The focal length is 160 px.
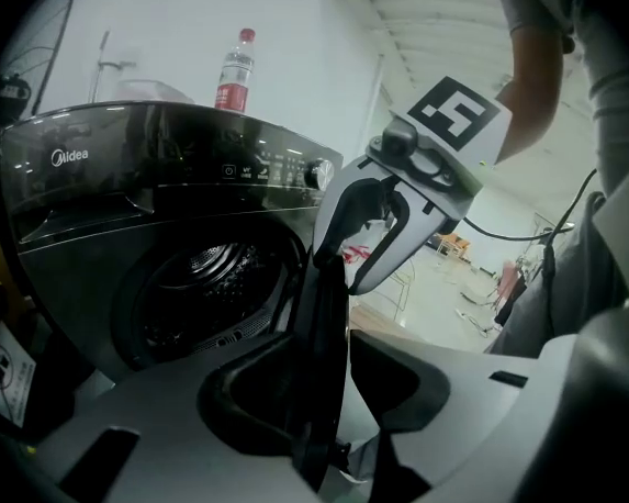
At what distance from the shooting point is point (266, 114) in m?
0.817

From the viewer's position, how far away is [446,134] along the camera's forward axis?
80 mm

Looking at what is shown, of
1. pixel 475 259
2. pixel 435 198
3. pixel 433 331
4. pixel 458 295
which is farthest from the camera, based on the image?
pixel 475 259

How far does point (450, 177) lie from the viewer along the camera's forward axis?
3.80 inches

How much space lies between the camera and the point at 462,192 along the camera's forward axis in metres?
0.097

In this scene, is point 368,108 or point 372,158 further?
point 368,108

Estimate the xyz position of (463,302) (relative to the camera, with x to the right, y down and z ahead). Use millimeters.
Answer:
(2242, 780, 1904)

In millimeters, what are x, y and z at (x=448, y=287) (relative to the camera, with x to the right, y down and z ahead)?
(2189, 592, 2218)

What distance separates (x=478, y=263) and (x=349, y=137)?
18.138ft

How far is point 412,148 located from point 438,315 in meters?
2.120

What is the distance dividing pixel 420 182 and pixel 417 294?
2.152 metres

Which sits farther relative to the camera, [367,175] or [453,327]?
[453,327]

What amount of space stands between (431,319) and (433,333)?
0.697 feet

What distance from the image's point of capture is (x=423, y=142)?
96 mm

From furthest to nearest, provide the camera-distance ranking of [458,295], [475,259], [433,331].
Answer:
1. [475,259]
2. [458,295]
3. [433,331]

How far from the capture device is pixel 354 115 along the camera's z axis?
4.380ft

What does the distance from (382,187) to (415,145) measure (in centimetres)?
4.5

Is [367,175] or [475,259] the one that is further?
[475,259]

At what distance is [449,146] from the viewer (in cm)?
8.0

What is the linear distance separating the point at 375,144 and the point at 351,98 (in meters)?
1.724

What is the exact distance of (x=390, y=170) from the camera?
12.8 centimetres

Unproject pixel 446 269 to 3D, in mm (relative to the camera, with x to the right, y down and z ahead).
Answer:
(2737, 382, 2865)

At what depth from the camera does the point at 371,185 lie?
5.48 inches
